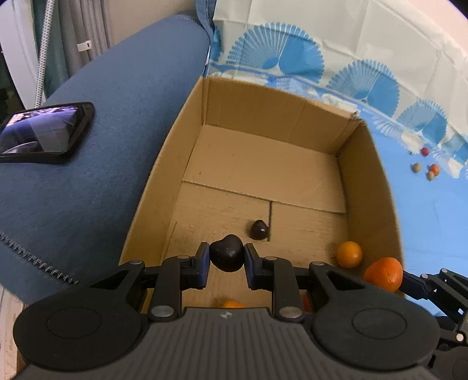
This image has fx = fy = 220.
**In a depth map where nearer surfaces are rendered brighter, which of the orange @ (384, 273) or the small dark fruit @ (259, 230) would appear brighter?**
the orange

**If the robot pushed the orange @ (384, 273) sideways toward the small dark fruit @ (259, 230), would it push to the right or left, as seen by the camera?**
left

**Suppose the small dark fruit @ (259, 230) gets carried past the orange @ (384, 273) to its far side. Would it go right or left across the image?**
right

**Raising the minimum range of a depth filter until one of the small dark fruit @ (259, 230) or the orange @ (384, 273) is dropped, which goes first?**
the orange

